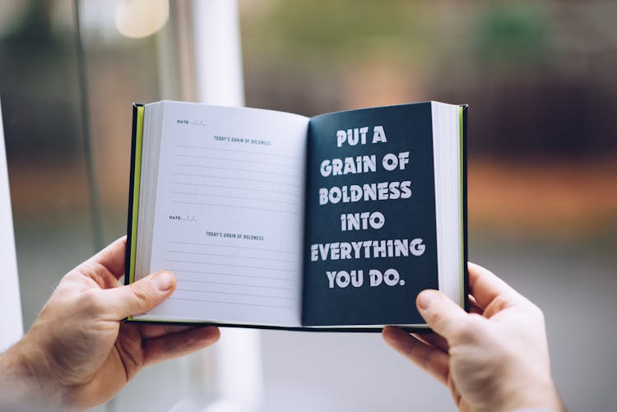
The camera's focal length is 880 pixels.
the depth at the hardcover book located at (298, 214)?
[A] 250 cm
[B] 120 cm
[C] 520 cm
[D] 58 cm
[D]
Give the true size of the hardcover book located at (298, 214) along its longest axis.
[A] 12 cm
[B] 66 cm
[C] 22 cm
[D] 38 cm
[C]
